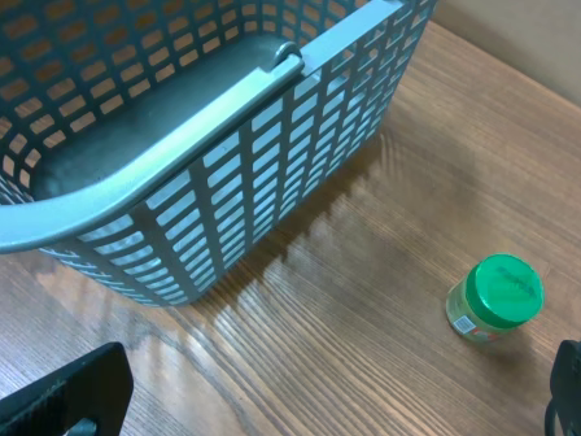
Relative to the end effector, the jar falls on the right.
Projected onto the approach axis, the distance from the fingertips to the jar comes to 234 mm.
